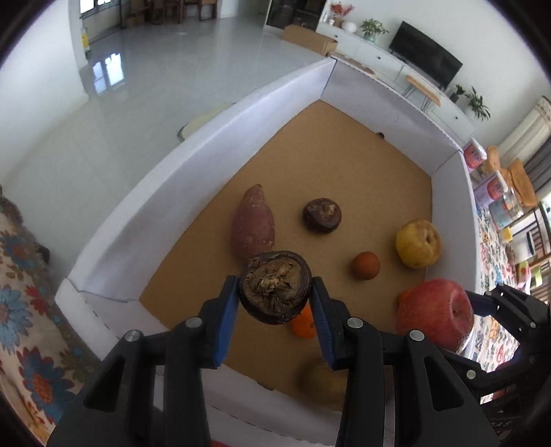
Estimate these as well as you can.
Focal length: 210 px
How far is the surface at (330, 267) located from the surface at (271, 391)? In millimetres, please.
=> Close to 141 millimetres.
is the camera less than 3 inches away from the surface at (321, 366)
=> No.
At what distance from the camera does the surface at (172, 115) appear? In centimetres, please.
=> About 100.6 centimetres from the camera.
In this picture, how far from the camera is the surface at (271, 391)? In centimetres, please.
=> That's 15.2 centimetres.
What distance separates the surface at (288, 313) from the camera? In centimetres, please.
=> Somewhere near 9.9 centimetres.
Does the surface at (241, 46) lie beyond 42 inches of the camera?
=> Yes.
